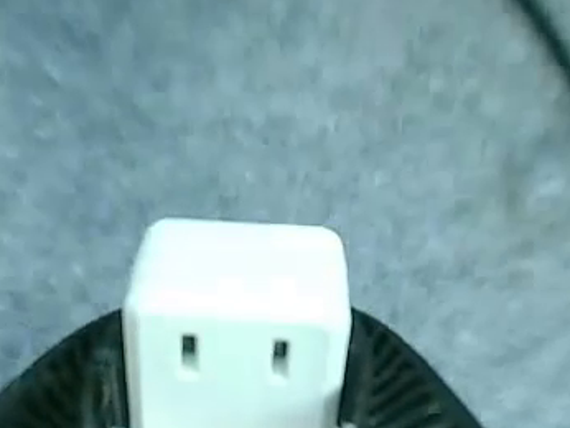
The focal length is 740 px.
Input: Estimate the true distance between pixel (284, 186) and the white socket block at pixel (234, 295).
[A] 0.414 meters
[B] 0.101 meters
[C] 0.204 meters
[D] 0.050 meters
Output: B
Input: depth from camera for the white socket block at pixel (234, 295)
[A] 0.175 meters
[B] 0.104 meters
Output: B
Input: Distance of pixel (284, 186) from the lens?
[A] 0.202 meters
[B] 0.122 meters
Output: A
